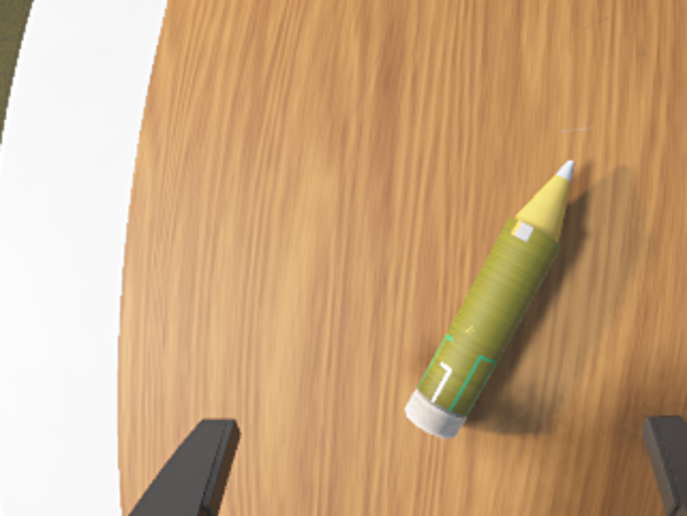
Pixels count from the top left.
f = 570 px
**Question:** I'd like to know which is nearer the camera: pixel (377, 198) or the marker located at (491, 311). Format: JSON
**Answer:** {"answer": "marker located at (491, 311)"}

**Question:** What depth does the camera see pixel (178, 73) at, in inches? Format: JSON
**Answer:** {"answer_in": 7.8}

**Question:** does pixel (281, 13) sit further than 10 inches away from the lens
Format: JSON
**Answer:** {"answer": false}

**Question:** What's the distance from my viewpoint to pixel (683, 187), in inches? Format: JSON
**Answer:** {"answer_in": 5.8}

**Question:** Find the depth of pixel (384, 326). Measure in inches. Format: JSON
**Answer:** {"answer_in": 6.8}

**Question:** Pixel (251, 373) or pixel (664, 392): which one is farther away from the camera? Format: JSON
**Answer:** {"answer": "pixel (251, 373)"}

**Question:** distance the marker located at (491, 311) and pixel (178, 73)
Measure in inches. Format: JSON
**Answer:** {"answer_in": 5.5}

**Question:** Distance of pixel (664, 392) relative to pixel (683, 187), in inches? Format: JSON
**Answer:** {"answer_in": 2.5}

